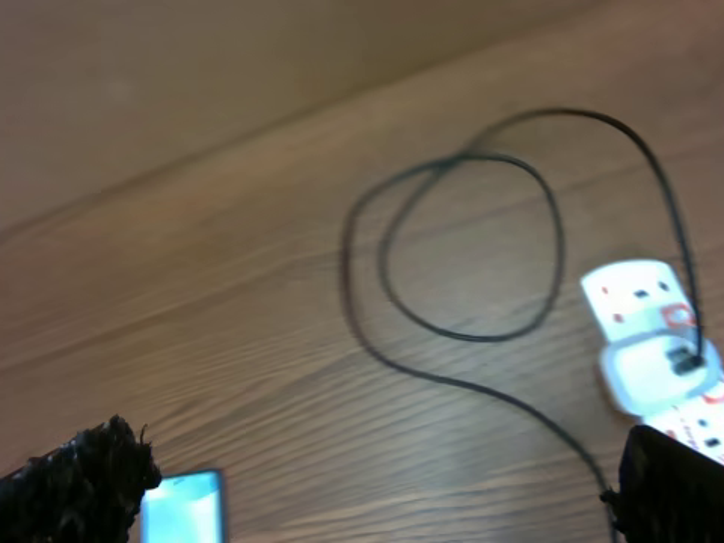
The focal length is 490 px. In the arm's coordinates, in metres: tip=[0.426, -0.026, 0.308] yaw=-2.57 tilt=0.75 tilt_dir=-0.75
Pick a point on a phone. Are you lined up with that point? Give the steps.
Phone: pixel (181, 513)
Spot straight below the gripper: (475, 425)
Offset right in the picture ≈ -0.251 m
Offset up in the picture ≈ -0.078 m
Picture right, in the arm's axes = (cos(yaw), sin(yaw)) = (cos(-2.57), sin(-2.57)) = (-0.841, -0.541)
Picture up, in the arm's axes = (-sin(yaw), cos(yaw)) = (0.541, -0.841)
Move = offset right * picture right + offset up * picture up = -0.251 * (-0.841, -0.541) + (-0.078) * (0.541, -0.841) = (0.169, 0.201) m
Goal = tip + move = (0.426, -0.026) + (0.169, 0.201) = (0.595, 0.175) m
Length of the move = sqrt(0.169^2 + 0.201^2) = 0.263 m
Lined up (within 0.02 m)? 0.263 >= 0.02, so no
